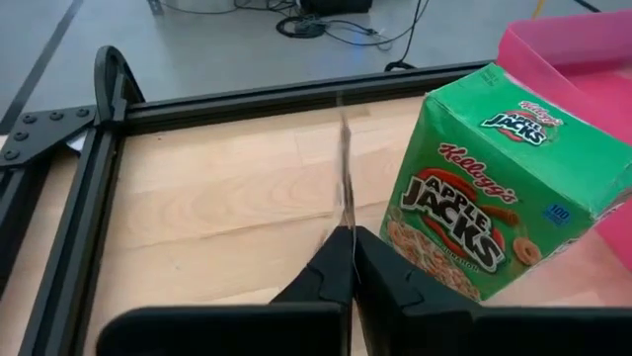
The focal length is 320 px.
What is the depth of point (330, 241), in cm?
9.2
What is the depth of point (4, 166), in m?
0.219
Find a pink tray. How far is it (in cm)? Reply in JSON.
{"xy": [583, 49], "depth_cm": 31.5}
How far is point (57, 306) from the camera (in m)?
0.170
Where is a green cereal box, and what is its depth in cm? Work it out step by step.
Position in the image: (499, 202)
Edges: (411, 139), (577, 239)
Size in the image = √((577 − 411)² + (239 − 139)²) = 194 px
Physical size ≈ 7.3 cm
Distance = focal length × physical size / size in the image = 320 × 7.3 / 194 = 12.0 cm
